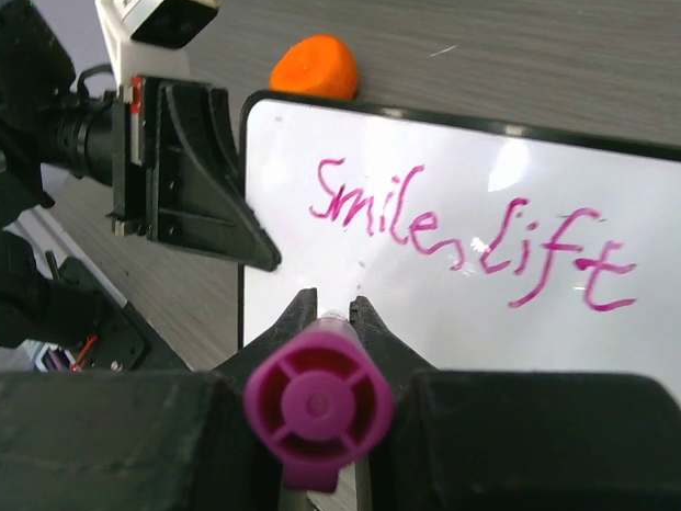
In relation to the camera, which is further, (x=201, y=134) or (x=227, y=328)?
(x=227, y=328)

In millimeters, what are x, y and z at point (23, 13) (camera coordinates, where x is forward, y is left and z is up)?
(239, 178, 136)

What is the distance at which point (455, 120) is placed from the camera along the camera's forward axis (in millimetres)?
184

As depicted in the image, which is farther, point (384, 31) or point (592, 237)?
point (384, 31)

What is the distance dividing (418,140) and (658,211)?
3.81 inches

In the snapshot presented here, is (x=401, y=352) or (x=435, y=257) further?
(x=435, y=257)

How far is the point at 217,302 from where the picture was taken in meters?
0.402

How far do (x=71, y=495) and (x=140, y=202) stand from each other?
0.264m

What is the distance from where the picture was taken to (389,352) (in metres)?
0.093

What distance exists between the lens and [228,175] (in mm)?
266

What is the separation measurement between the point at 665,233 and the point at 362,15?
40.0 cm

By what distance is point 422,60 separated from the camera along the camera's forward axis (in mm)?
398

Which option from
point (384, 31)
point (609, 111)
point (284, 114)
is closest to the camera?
point (284, 114)

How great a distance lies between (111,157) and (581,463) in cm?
29.3

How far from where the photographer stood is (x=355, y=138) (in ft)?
0.697

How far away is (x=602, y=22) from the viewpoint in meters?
0.336

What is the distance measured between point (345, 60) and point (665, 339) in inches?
12.65

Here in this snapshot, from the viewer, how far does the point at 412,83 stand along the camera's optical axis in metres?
0.394

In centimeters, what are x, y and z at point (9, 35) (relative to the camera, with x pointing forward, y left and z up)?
(23.6, 18.4, 12.2)

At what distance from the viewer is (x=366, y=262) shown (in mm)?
229

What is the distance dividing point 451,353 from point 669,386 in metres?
0.088

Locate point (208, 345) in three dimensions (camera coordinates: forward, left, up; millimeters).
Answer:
(389, 119, -82)

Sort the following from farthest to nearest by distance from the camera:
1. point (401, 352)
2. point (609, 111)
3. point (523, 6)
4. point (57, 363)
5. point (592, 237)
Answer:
point (57, 363)
point (523, 6)
point (609, 111)
point (592, 237)
point (401, 352)
